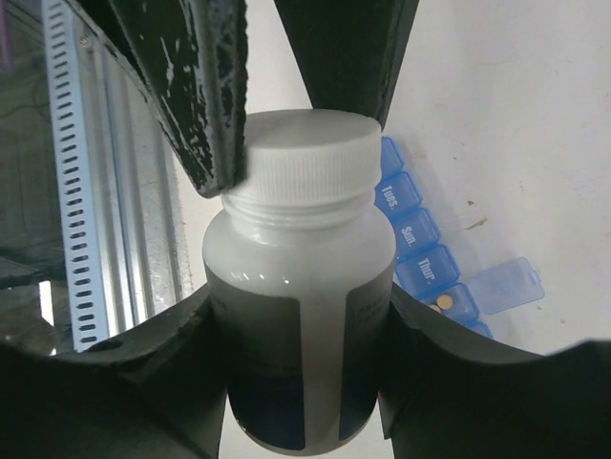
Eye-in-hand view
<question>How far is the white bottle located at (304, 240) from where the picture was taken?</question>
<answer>around 78 millimetres</answer>
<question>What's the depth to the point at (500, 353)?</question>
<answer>around 67 millimetres</answer>
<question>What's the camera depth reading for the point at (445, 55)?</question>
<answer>around 284 millimetres</answer>
